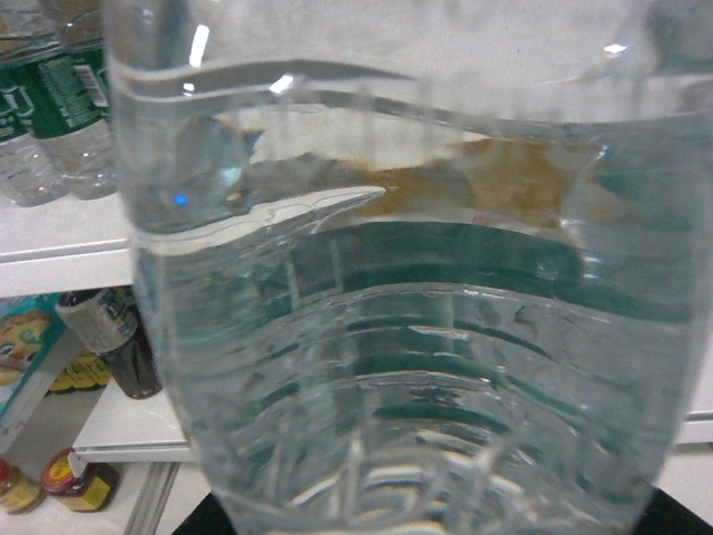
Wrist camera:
1. Work out how far the point at x=120, y=475 is from the camera's viewpoint. A rough figure will do.
0.80 m
2. Camera-to-point at x=150, y=372 range? A rough figure will do.
0.59 m
3. In terms of distance from the camera, does the point at x=155, y=408 exceed the point at x=66, y=457?
no
